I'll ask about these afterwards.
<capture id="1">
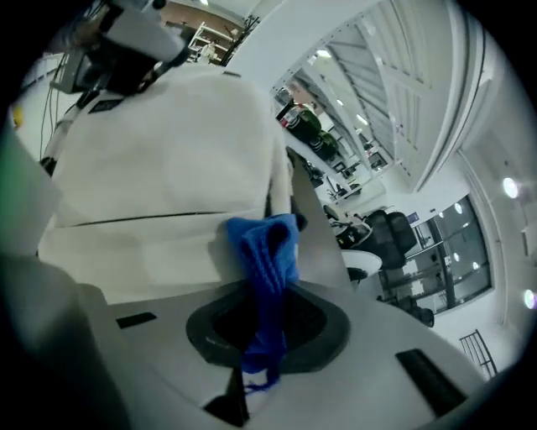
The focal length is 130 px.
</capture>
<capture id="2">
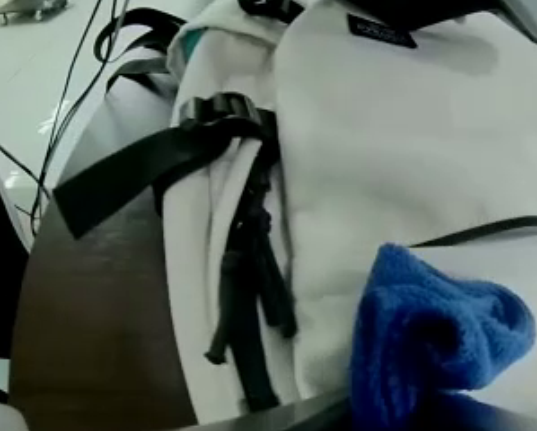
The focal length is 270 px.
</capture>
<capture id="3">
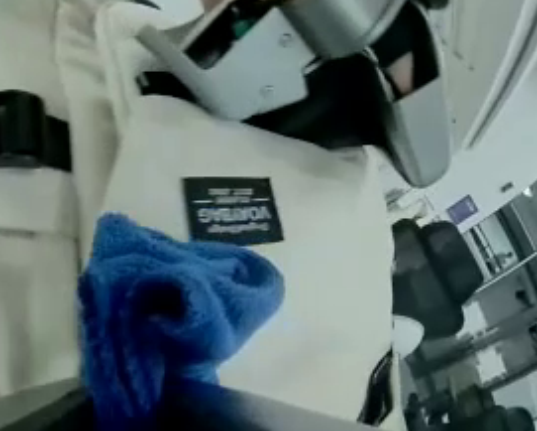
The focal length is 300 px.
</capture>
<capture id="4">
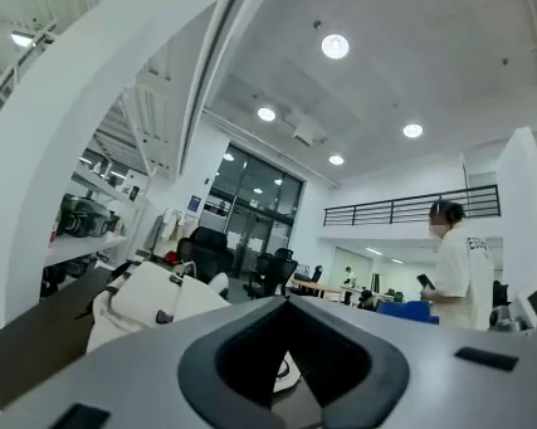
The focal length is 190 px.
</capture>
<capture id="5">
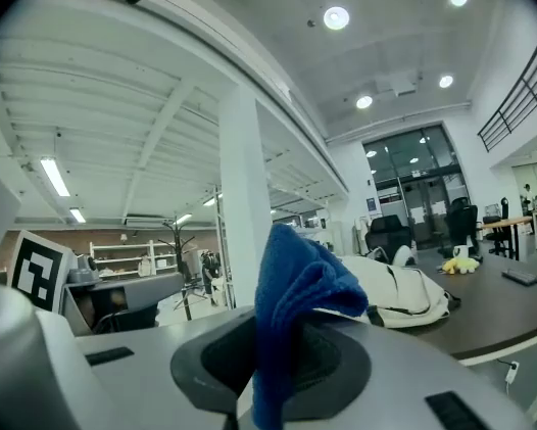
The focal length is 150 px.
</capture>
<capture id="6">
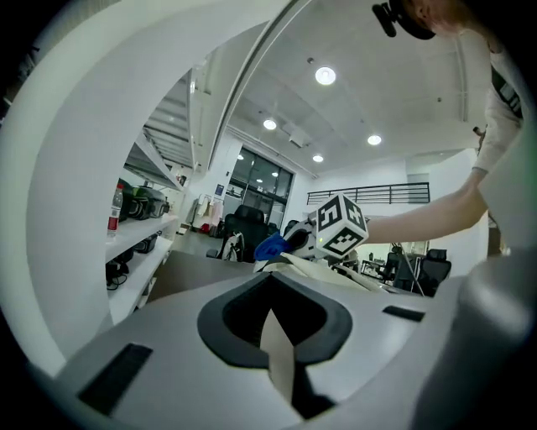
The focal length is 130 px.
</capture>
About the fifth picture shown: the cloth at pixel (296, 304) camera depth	0.08 meters.
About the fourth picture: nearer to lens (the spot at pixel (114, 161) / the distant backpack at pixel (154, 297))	The distant backpack at pixel (154, 297).
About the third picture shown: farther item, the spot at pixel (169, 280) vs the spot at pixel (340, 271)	The spot at pixel (340, 271).
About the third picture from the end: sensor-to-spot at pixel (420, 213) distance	4.33 meters.
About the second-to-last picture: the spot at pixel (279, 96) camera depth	1.57 meters.
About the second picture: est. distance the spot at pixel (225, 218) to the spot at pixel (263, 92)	0.08 meters.
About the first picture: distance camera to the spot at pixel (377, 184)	3.75 meters.
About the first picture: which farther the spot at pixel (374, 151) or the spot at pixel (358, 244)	The spot at pixel (374, 151).
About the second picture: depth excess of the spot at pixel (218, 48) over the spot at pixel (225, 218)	0.03 meters.
